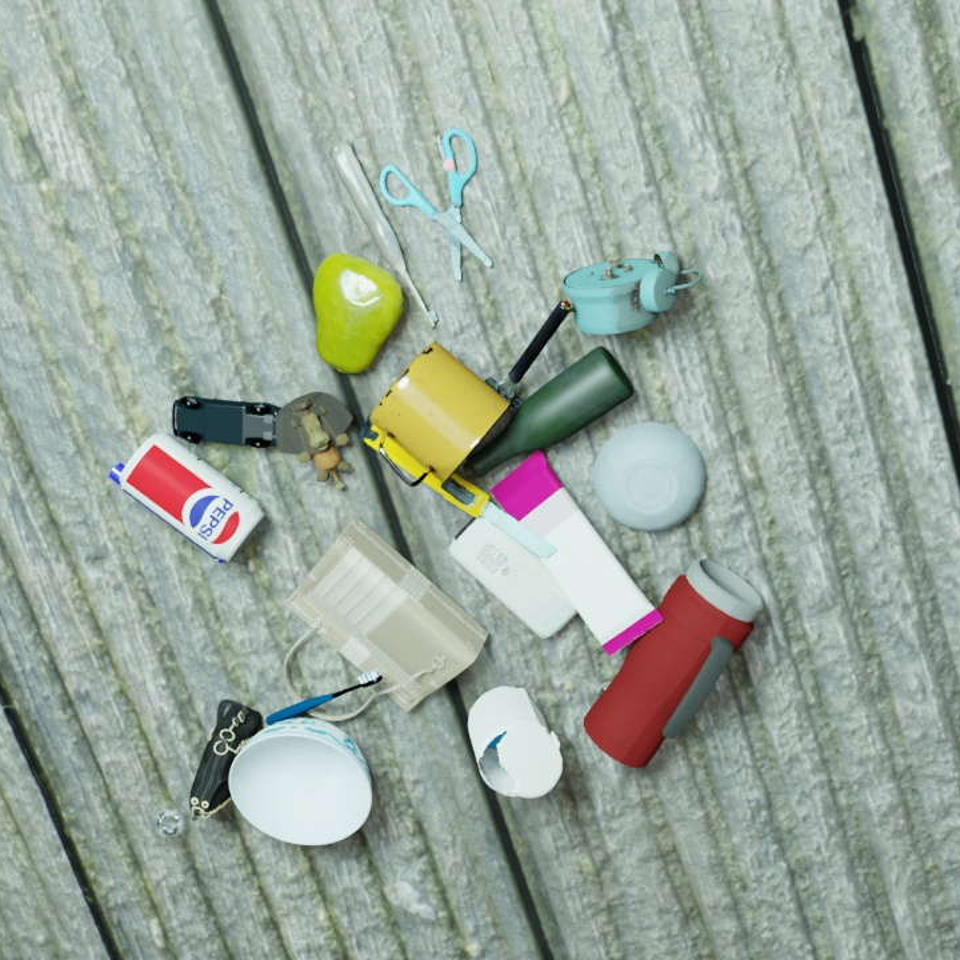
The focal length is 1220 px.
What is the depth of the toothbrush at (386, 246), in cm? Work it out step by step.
Opposite edges: (339, 143), (431, 326)
True span across the line of sight ≈ 18.9 cm
Span in the image = √((431 − 339)² + (326 − 143)²) = 205 px
Distance = focal length × true span / span in the image = 1220 × 18.9 / 205 = 112.5 cm
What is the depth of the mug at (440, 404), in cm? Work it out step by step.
Opposite edges: (407, 366), (494, 438)
True span across the line of sight ≈ 10.3 cm
Span in the image = √((494 − 407)² + (438 − 366)²) = 113 px
Distance = focal length × true span / span in the image = 1220 × 10.3 / 113 = 111.2 cm
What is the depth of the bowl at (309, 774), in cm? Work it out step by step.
Opposite edges: (227, 782), (371, 782)
True span across the line of sight ≈ 14.7 cm
Span in the image = 371 − 227 = 144 px
Distance = focal length × true span / span in the image = 1220 × 14.7 / 144 = 124.5 cm
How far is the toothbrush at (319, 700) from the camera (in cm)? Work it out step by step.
Opposite edges: (266, 724), (381, 676)
True span across the line of sight ≈ 12.6 cm
Span in the image = √((381 − 266)² + (724 − 676)²) = 125 px
Distance = focal length × true span / span in the image = 1220 × 12.6 / 125 = 123.0 cm
